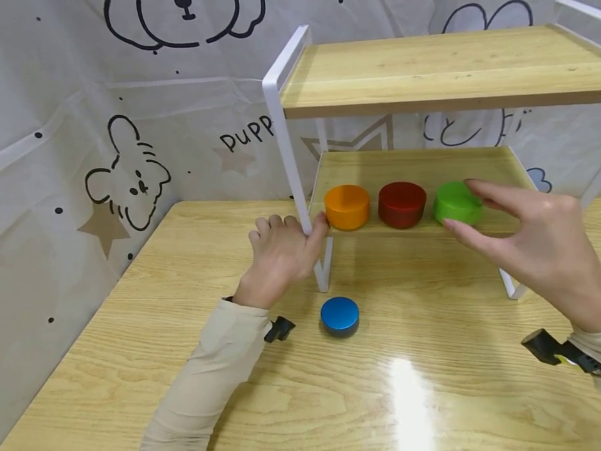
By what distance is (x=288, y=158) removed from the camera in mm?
290

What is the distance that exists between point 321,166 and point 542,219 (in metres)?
0.32

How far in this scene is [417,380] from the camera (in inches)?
14.85

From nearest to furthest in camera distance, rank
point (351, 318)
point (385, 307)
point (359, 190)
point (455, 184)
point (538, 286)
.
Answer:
point (538, 286), point (455, 184), point (359, 190), point (351, 318), point (385, 307)

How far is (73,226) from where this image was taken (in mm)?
502

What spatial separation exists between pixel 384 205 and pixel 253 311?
19.6 centimetres

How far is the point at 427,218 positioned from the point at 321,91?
204 mm

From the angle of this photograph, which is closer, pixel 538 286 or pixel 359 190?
pixel 538 286

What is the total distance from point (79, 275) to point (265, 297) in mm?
364

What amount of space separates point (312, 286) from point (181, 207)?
0.40 metres

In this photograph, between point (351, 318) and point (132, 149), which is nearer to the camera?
point (351, 318)

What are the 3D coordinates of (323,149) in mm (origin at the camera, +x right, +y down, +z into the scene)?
(39, -140, 507)

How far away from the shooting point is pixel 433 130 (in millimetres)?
526

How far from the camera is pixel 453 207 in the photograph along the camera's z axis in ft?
1.09

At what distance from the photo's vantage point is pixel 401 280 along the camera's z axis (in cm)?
48.5

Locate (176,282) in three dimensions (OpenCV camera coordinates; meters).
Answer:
(-0.217, 0.111, 0.562)

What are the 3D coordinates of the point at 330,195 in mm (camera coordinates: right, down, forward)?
(36, -41, 368)

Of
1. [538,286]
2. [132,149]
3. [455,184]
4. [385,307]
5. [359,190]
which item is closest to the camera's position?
[538,286]

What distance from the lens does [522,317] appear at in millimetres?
411

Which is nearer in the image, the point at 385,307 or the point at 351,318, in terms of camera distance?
the point at 351,318

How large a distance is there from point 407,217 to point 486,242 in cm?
10.5

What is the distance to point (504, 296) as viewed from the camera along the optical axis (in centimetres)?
44.1

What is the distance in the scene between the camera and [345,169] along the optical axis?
0.46 meters
